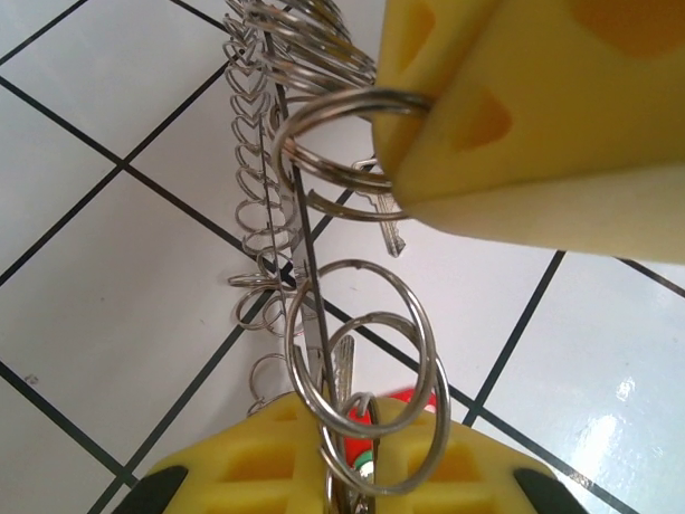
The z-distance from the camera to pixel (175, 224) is 0.21m.
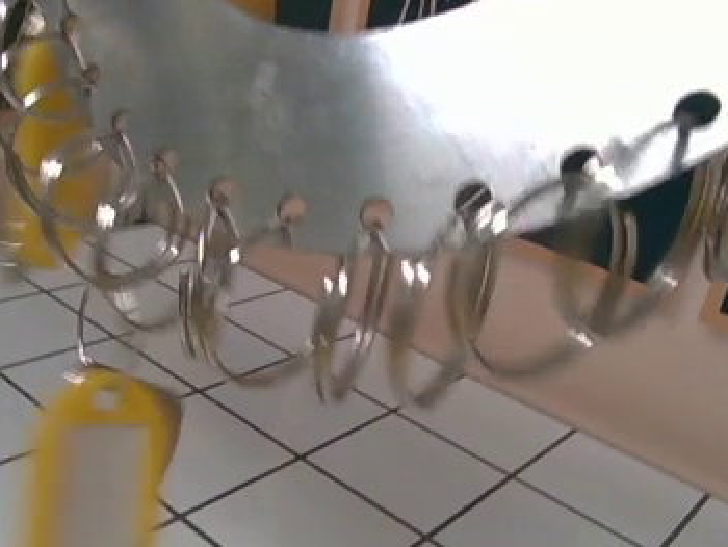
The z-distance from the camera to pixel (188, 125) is 0.11m.
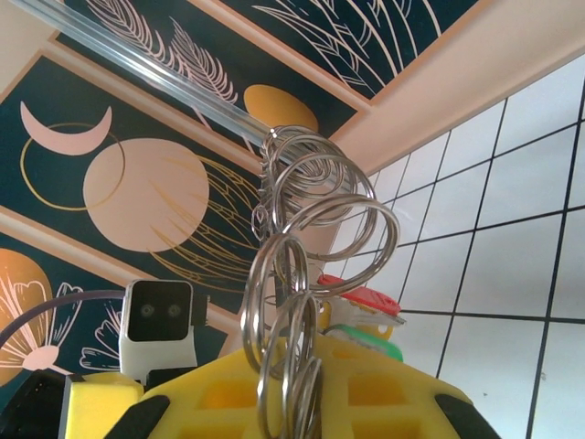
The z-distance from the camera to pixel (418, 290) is 0.45m.
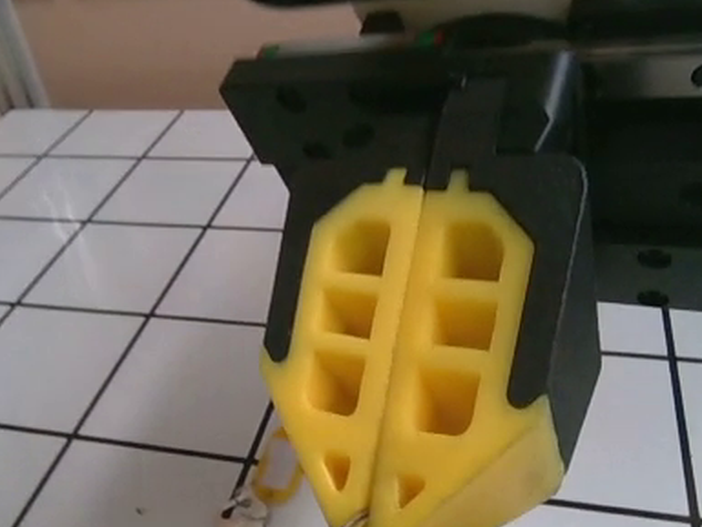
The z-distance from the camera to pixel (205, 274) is 0.48m.
